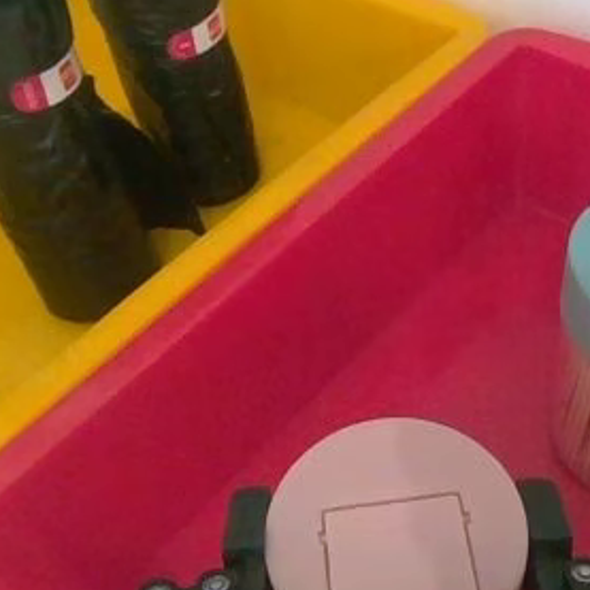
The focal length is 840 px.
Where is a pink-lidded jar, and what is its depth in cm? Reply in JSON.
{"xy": [390, 527], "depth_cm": 15.1}
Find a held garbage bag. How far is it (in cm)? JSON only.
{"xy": [24, 143], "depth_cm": 23.7}
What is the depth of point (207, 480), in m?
0.242
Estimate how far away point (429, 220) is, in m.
0.271
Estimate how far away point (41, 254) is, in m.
0.271
